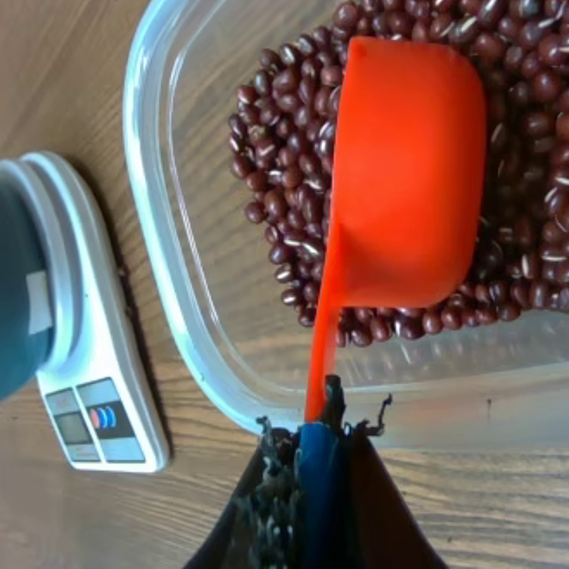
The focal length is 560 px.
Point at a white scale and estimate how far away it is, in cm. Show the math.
Position in the image: (94, 388)
Endpoints: (27, 154), (119, 471)
Size in the image = √((119 - 27)² + (471 - 154)²) = 330 px
Real size ≈ 21.4 cm
Distance = focal length · real size / size in the image = 560 · 21.4 / 330 = 36.3 cm
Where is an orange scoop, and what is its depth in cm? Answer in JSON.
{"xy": [410, 128], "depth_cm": 10.9}
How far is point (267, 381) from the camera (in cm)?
25.8
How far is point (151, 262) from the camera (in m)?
0.320
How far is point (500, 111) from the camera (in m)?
0.125
